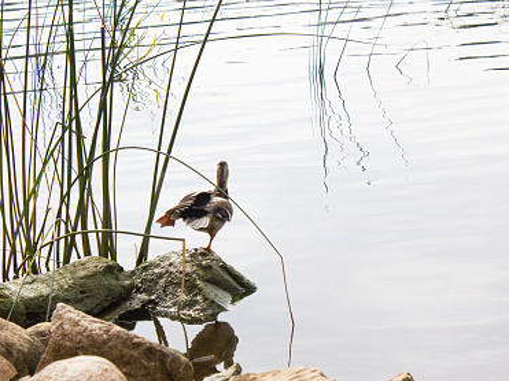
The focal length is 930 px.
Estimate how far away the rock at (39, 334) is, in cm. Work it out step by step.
Endpoints: (26, 329), (50, 329)
Physical size ≈ 11.1 cm
Size in the image = 50 − 26 = 24 px
Distance = focal length × physical size / size in the image = 930 × 11.1 / 24 = 430.1 cm
